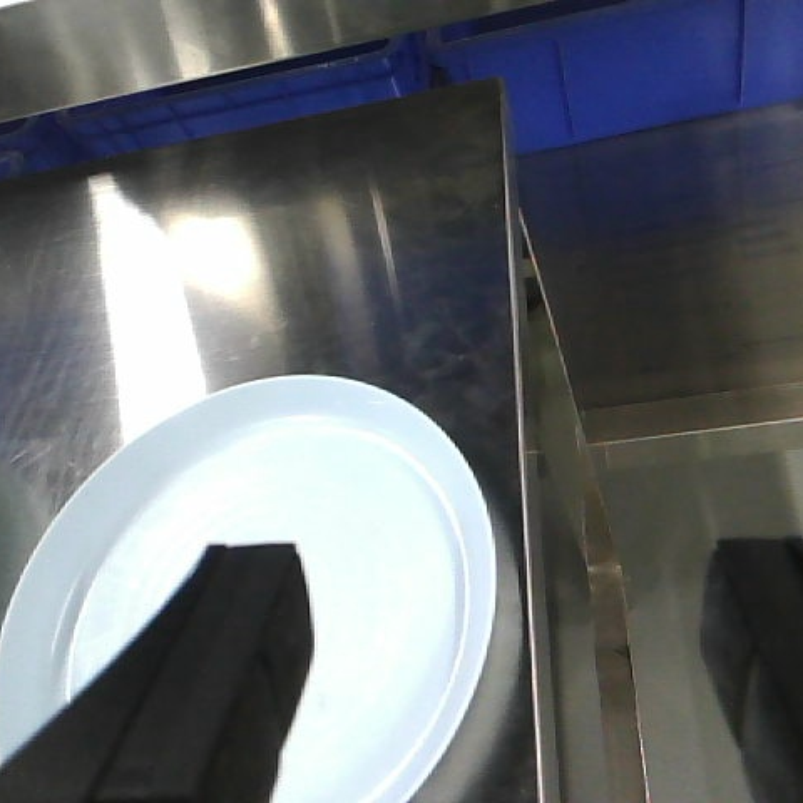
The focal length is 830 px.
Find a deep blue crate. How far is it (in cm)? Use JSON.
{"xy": [378, 71], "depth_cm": 89.4}
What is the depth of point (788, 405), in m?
0.76
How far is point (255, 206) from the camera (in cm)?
44.4
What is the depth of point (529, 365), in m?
0.36
